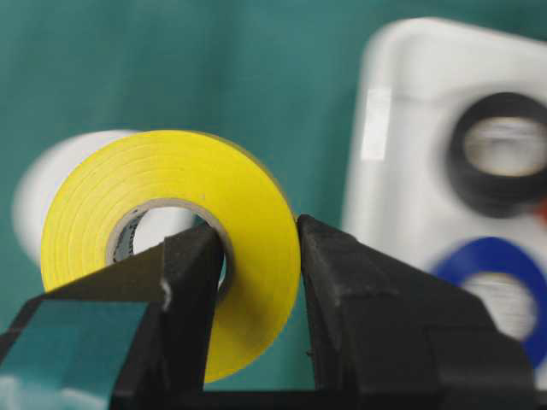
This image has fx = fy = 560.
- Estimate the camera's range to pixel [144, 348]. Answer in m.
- roughly 0.079m
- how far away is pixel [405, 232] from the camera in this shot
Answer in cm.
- roughly 30.3cm
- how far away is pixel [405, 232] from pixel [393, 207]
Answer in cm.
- roughly 1.5cm
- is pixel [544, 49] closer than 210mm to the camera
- no
